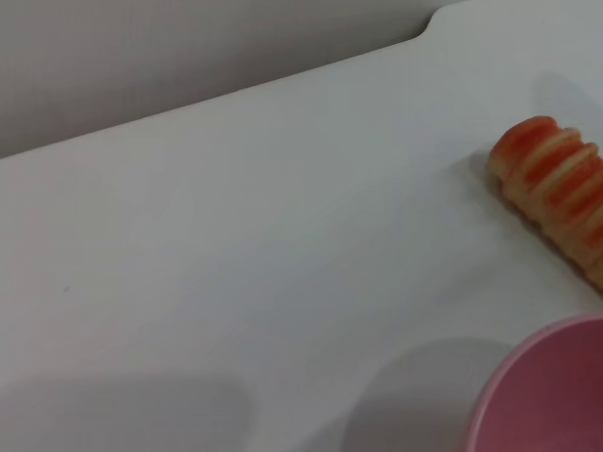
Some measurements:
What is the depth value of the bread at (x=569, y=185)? 322 millimeters
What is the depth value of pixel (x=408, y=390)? 270 millimeters
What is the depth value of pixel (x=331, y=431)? 251 millimeters
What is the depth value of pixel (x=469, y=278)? 318 millimeters
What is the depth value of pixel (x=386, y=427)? 257 millimeters
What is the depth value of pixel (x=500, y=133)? 401 millimeters
